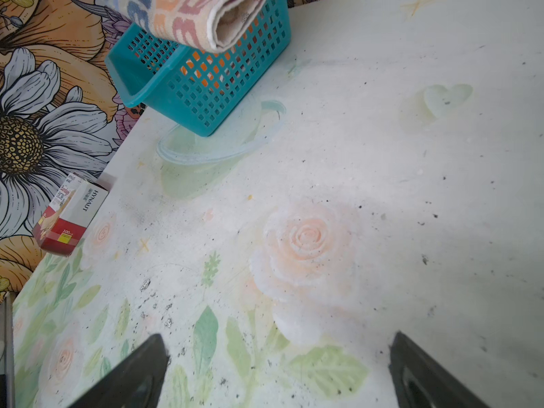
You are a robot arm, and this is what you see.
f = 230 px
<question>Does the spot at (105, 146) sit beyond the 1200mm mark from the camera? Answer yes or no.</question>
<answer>No</answer>
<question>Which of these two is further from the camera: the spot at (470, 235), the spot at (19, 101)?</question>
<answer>The spot at (19, 101)</answer>
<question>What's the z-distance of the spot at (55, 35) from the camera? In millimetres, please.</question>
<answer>467mm</answer>
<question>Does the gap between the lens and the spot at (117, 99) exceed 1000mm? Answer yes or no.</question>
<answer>No</answer>
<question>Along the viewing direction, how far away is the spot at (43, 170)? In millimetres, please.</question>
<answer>502mm</answer>
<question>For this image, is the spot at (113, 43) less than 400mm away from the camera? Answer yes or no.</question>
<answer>No</answer>
